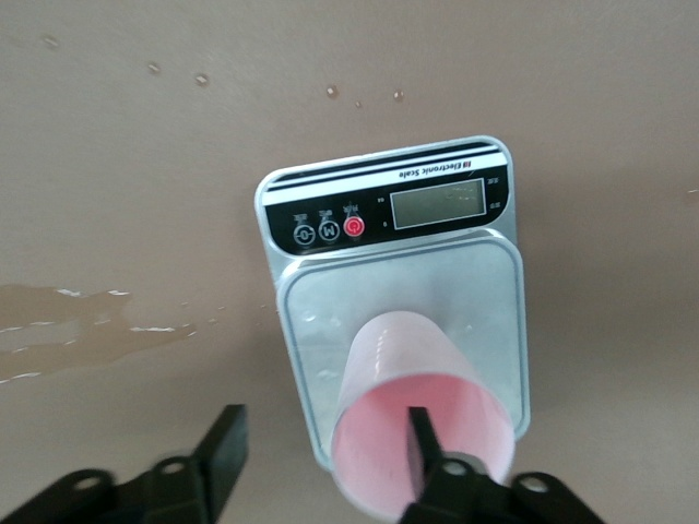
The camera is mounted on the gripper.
| far object pixel 541,460 vs pixel 45,311 | pixel 541,460 |
| far object pixel 237,441 vs pixel 546,159 | pixel 546,159 |
| far object pixel 419,385 vs pixel 594,222 | pixel 594,222 |
| camera range to pixel 243,58 (centimeters) | 23.4 |
| pixel 594,222–pixel 541,460 distance (centimeters) | 19.2 |
